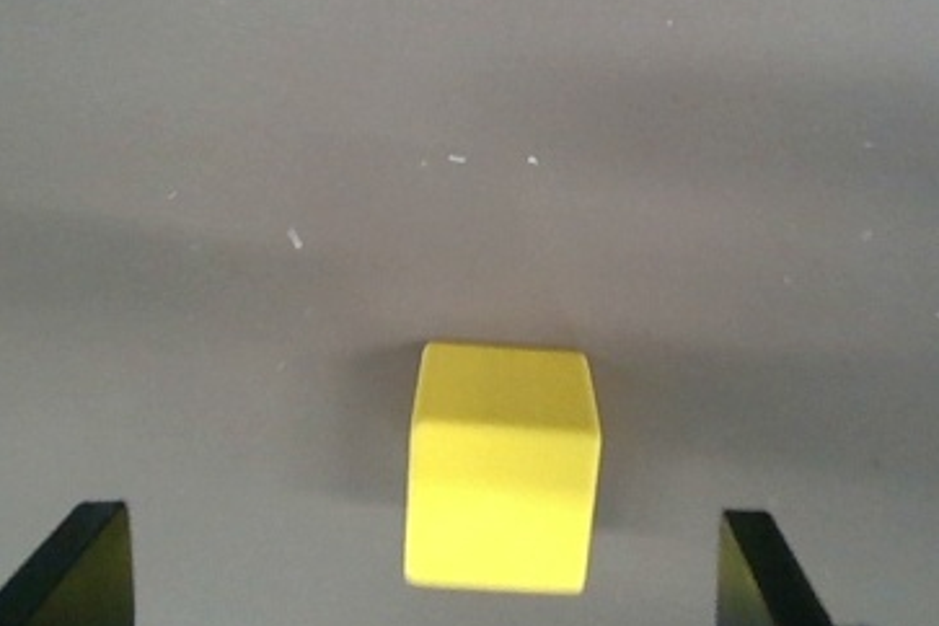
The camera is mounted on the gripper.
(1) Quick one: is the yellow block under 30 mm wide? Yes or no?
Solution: No.
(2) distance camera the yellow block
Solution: Judging by eye, the yellow block is 257 mm from the camera.
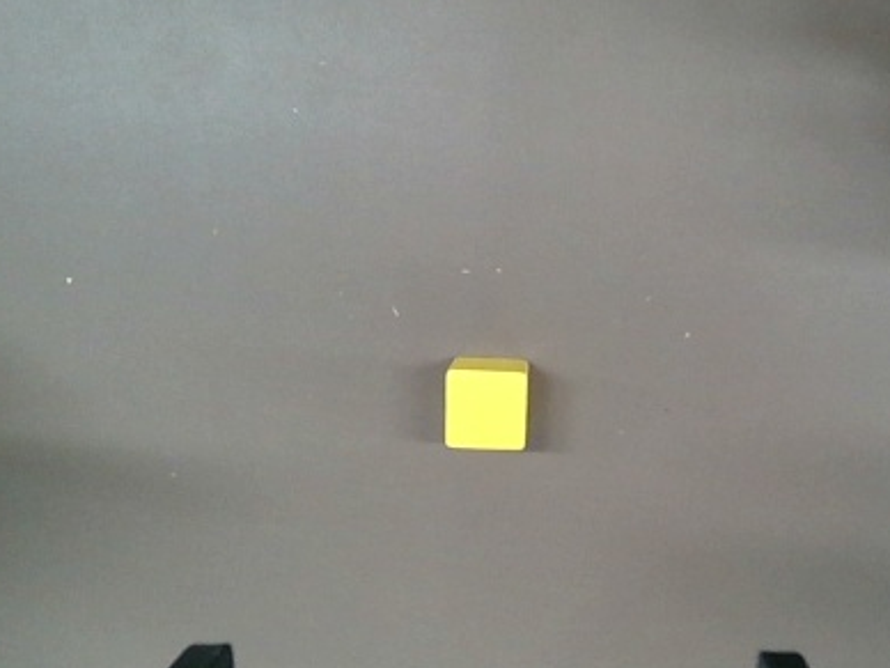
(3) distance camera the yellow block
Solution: Judging by eye, the yellow block is 545 mm from the camera.
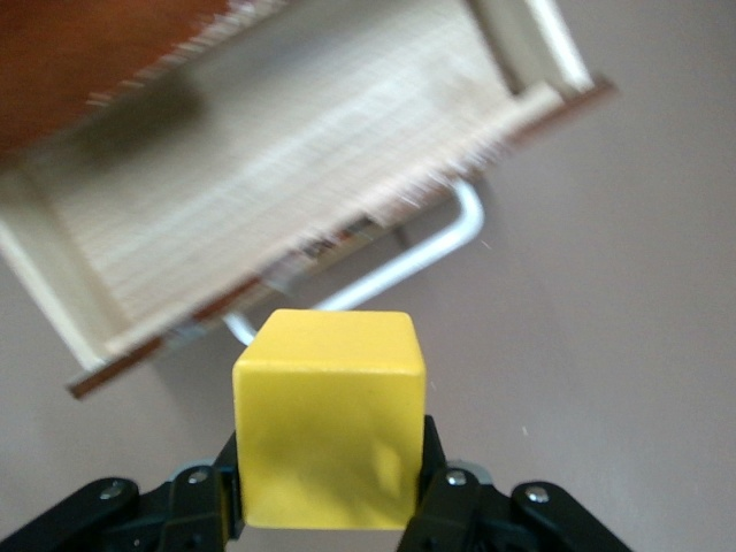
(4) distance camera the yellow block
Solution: Judging by eye, the yellow block is 118 mm from the camera.
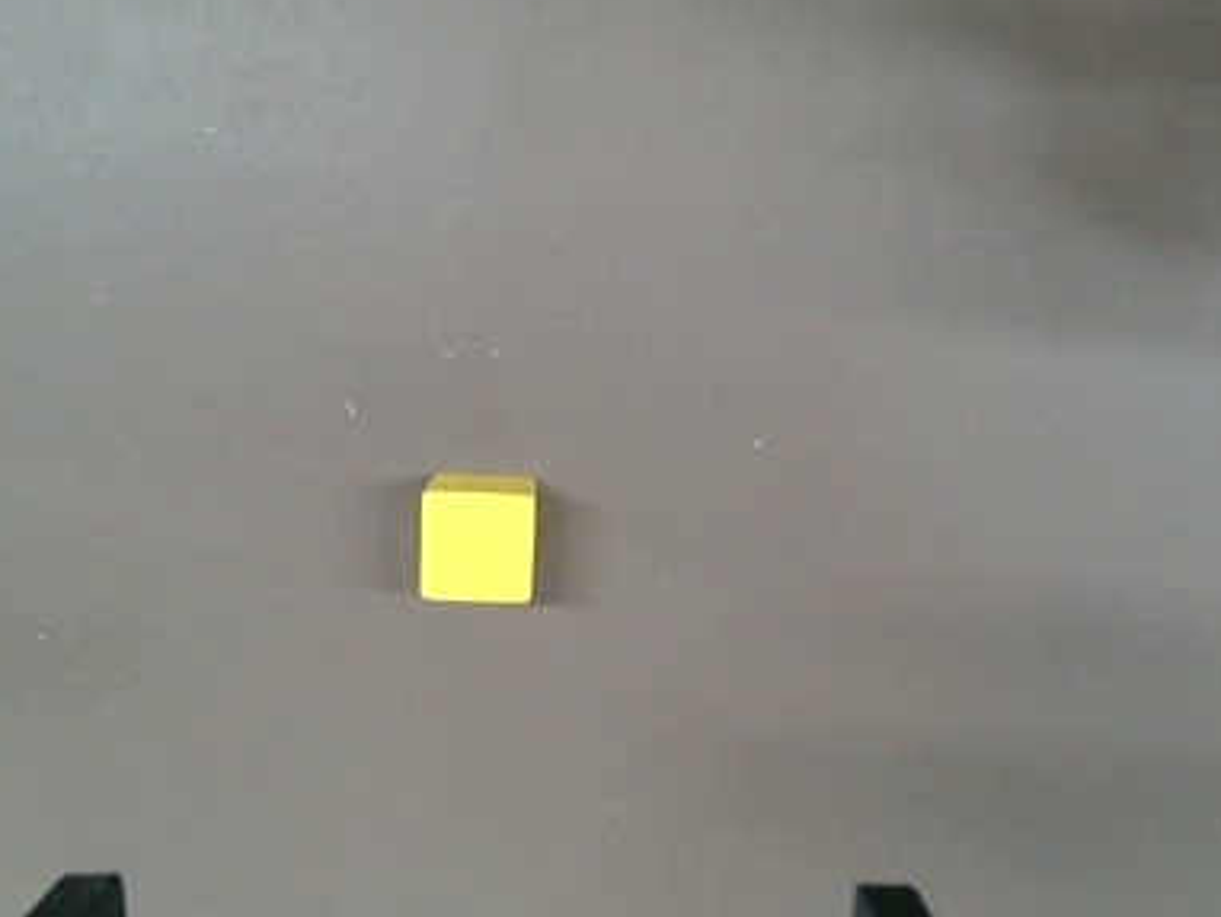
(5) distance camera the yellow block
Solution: Judging by eye, the yellow block is 545 mm from the camera.
